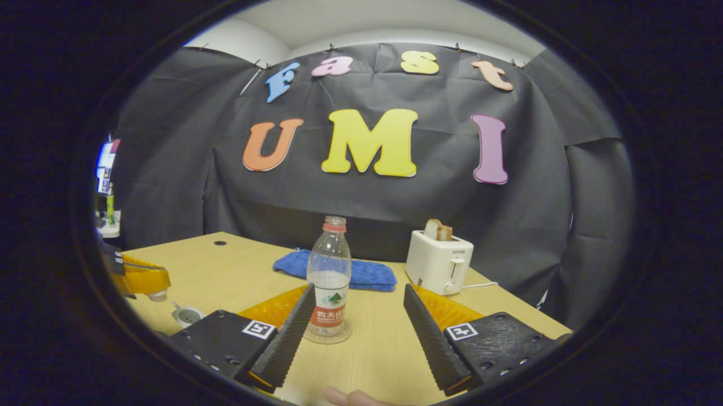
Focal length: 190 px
Query: Give me the range from the camera to the round coaster located at (327,336). Use centimetres.
Result: Estimated at 20.9 cm.
Query: I'm wondering how far the surface at (318,151) is from the white toaster located at (438,263). Use centimetres.
Result: I get 61.4 cm.
Query: depth of the surface at (318,151)
Use centimetres.
Result: That's 68.4 cm.
Query: how far away is the surface at (421,136) from the camera in this shot
Use centimetres.
Result: 57.6 cm.
Query: Check whether the distance from the camera to the white toaster located at (438,263) is below 19 cm. Reply YES or NO.
Result: NO
